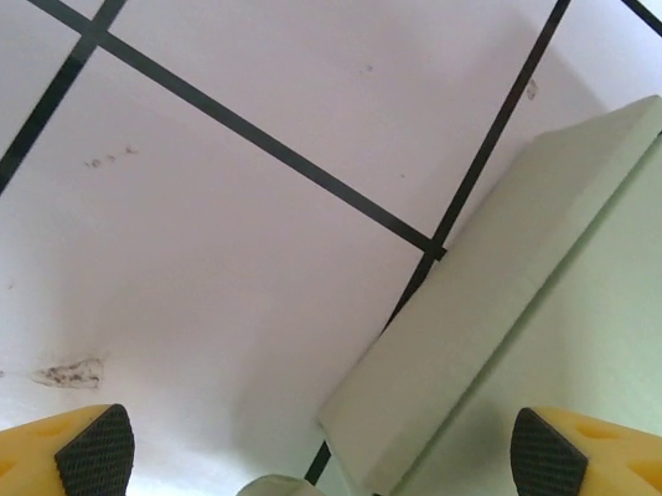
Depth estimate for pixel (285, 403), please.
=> 125 mm
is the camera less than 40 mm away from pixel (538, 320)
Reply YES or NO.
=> NO
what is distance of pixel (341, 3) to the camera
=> 127 mm
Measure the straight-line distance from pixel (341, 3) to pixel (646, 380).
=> 116 mm
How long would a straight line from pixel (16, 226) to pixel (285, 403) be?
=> 76 mm
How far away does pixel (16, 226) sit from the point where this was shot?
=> 106 mm
